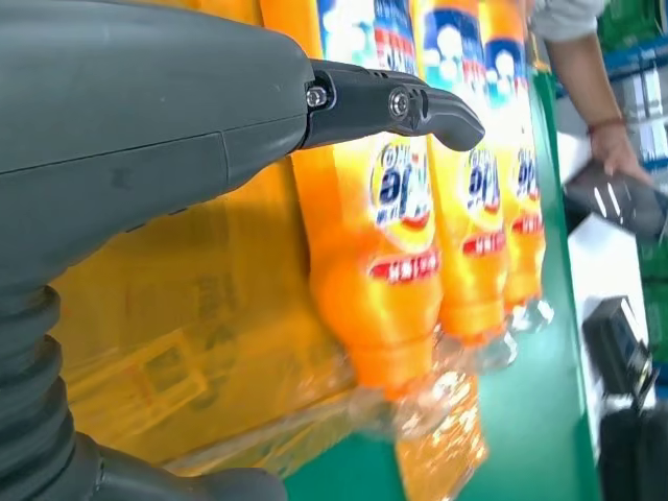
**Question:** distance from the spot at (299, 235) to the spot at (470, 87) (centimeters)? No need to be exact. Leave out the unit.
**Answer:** 16

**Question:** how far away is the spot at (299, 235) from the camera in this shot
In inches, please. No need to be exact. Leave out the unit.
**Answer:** 11

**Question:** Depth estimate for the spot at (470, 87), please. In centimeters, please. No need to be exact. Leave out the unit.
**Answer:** 31

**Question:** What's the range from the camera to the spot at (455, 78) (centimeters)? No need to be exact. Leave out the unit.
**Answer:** 30

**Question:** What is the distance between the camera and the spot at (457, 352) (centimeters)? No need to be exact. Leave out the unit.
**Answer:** 34

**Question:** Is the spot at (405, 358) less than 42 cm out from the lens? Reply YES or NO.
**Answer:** YES

